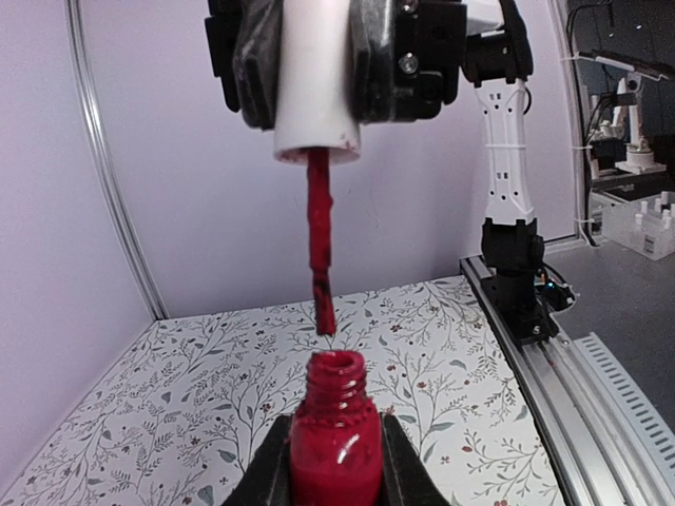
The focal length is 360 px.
**Distance of the point at x=548, y=60 from the lens (meters)? No need to be exact.**
About 0.56 m

**Is the point at x=470, y=345 or is the point at x=219, y=18 the farther one from the camera?**
The point at x=470, y=345

**Estimate how far from the lens the point at x=499, y=17 is. Measure in meters. No need to be exact.**
About 0.33 m

**i need the depth for the point at x=503, y=74
Measure in meters. No need to be exact.**
About 0.38 m

**Judging from the image, how far is the point at x=219, y=18 from the point at x=622, y=353 (meters)? No need to be exact.**
About 0.52 m

